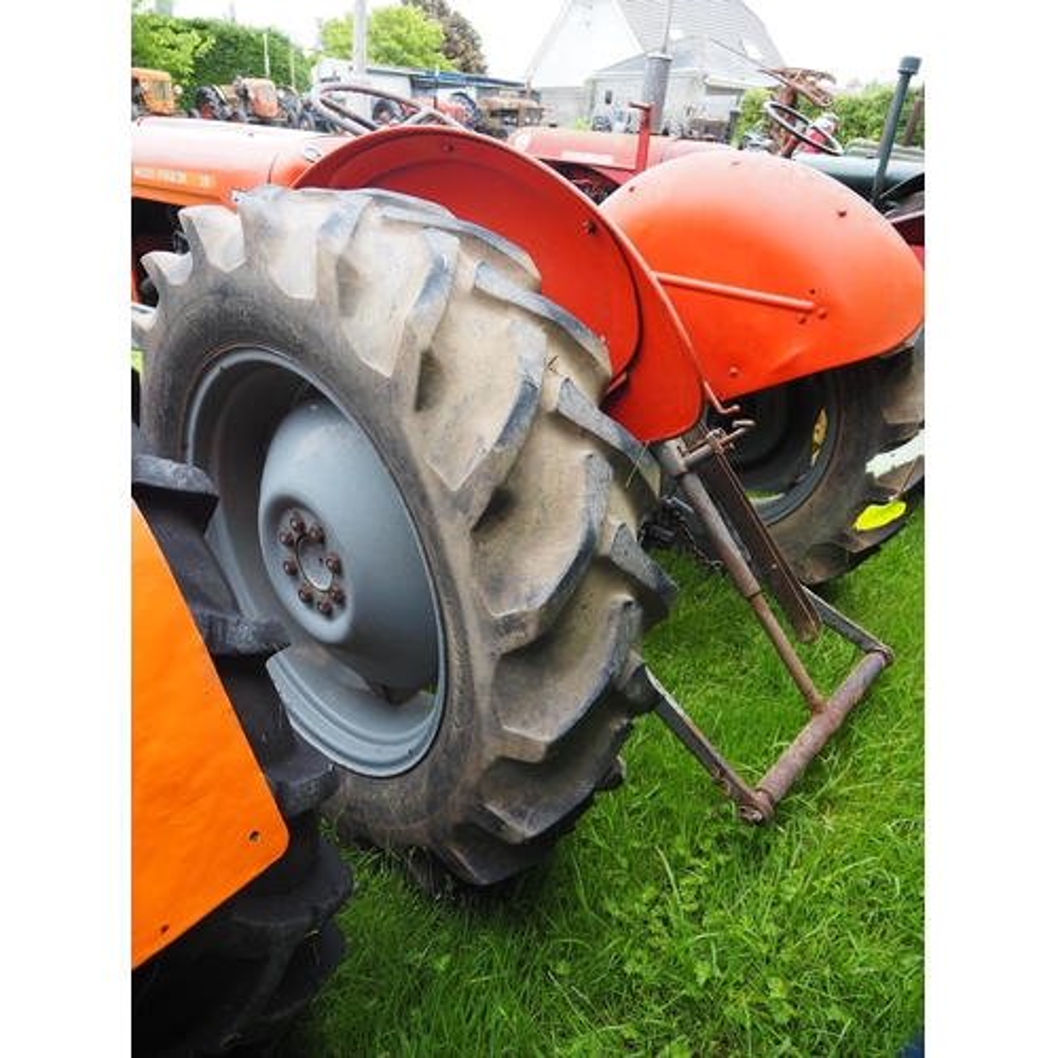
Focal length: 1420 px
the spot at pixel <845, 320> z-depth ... 281 cm.
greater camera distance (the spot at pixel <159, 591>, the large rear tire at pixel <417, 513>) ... The large rear tire at pixel <417, 513>.
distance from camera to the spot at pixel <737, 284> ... 289 cm.
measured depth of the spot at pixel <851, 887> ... 260 cm.
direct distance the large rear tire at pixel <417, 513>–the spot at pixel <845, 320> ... 109 cm.
